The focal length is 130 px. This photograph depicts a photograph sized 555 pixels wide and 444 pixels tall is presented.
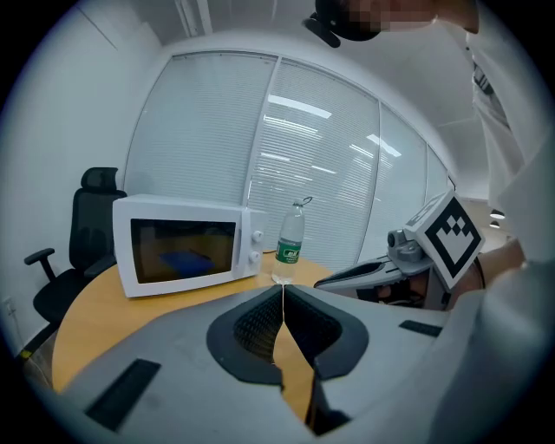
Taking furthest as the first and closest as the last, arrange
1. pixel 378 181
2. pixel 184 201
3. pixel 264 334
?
pixel 378 181 > pixel 184 201 > pixel 264 334

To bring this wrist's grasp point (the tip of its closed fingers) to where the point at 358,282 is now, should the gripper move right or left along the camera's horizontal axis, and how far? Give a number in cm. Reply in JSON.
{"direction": "right", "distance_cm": 7.4}

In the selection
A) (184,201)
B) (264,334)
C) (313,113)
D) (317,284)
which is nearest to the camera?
(264,334)

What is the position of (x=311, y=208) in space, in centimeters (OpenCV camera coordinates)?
(24.8, -9.3, 96.1)

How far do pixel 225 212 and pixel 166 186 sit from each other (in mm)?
835

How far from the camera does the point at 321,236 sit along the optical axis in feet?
3.31

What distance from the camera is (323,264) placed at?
3.457ft

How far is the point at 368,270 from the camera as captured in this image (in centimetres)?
15.3

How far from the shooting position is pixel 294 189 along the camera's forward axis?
36.10 inches

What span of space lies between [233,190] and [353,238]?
1.05 meters

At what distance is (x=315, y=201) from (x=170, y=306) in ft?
3.19

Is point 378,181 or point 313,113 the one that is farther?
point 378,181

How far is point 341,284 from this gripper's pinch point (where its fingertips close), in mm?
66

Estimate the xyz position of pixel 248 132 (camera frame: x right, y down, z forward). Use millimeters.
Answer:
(-212, -623, 803)

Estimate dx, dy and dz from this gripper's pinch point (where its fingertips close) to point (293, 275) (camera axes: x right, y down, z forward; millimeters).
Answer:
(50, 158, 374)

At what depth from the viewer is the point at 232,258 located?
39.5 cm

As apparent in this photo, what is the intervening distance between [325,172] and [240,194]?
2.130 feet

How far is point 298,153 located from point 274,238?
65.2 centimetres

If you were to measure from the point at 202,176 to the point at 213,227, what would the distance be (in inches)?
26.51

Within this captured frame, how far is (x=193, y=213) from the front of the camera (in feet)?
0.95

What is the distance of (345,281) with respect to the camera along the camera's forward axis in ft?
0.43

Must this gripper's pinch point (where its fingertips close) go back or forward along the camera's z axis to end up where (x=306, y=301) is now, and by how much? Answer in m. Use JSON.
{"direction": "back", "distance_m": 0.033}

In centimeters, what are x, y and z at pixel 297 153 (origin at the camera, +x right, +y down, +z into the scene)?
(13.2, -48.4, 87.7)

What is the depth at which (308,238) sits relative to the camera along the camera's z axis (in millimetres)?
995

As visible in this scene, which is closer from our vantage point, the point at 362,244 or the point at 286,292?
the point at 286,292

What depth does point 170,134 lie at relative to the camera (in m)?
0.71

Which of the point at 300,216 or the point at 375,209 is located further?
the point at 375,209
